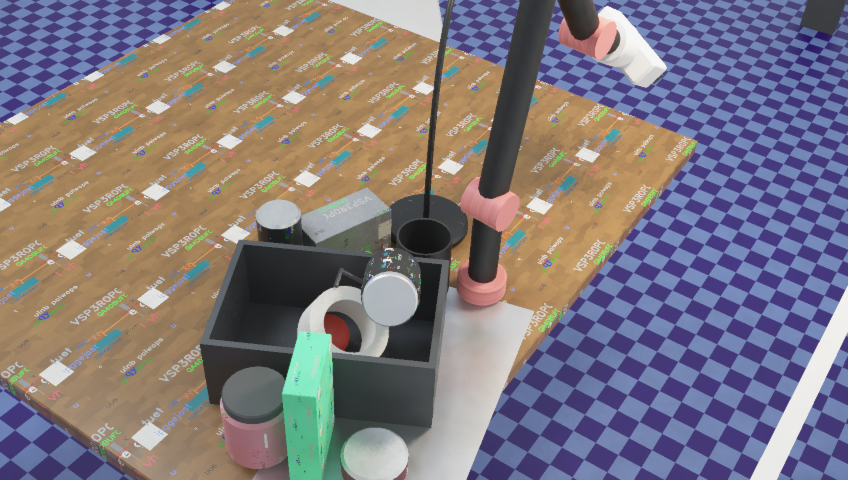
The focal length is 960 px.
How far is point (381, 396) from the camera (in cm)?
124.7
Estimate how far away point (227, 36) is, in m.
2.010
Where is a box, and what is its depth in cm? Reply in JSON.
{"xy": [309, 406], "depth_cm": 110.6}
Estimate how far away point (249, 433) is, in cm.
116.6
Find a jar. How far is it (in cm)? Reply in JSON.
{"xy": [254, 417], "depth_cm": 115.3}
